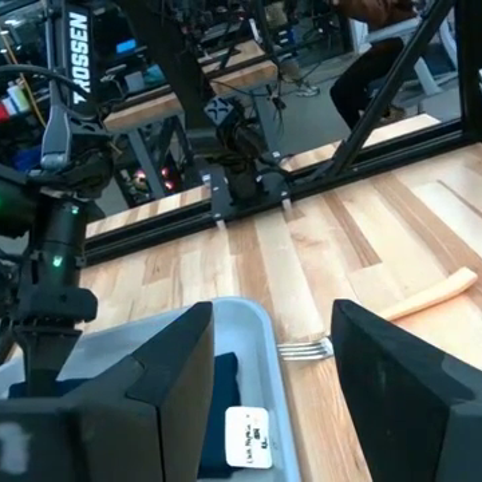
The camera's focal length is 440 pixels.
Report the depth value at the tray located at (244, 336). No need to be exact. Say it as you would aloud.
Answer: forty-five centimetres
I'd like to know the vertical offset, gripper frame, from my fingers' line to the tray. No need to be exact. Say it as you would aloud.
Answer: nineteen centimetres down
